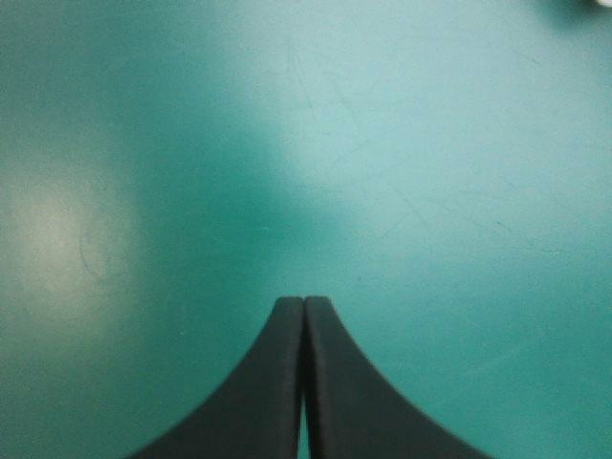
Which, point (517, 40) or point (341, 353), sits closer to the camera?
point (341, 353)

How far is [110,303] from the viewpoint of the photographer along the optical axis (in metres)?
0.218

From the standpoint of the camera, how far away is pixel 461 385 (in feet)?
0.782

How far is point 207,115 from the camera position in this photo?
0.212 metres

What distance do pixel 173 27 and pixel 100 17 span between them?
0.030 m

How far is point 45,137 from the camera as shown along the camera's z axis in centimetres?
20.7

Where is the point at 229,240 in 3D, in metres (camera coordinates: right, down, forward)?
(-0.034, 0.016, 0.219)

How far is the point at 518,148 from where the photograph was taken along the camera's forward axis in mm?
226

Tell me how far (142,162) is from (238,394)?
6.21 inches

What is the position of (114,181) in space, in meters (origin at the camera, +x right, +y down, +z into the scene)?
(-0.083, -0.011, 0.211)

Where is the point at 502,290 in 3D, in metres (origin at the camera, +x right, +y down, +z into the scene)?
(0.098, 0.041, 0.234)

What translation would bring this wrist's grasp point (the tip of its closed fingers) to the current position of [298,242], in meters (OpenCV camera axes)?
(-0.003, -0.014, 0.102)

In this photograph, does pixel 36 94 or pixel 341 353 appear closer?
pixel 341 353

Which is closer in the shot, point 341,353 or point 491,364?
point 341,353

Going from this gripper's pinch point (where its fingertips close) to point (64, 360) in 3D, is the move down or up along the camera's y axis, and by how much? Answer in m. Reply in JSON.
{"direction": "down", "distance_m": 0.039}

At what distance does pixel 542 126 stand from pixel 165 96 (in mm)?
175

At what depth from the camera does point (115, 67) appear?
206 millimetres

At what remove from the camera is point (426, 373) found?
0.236 m

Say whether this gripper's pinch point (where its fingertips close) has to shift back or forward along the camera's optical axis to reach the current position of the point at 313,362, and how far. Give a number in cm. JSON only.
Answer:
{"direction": "back", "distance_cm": 3.2}

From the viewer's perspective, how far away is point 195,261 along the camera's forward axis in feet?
0.718

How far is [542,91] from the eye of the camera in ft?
0.732

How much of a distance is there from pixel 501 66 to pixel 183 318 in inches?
7.43

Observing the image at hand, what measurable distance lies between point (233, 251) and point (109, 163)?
0.067m

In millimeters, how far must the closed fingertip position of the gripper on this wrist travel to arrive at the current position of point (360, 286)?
111

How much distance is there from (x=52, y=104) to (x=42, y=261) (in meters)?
0.069
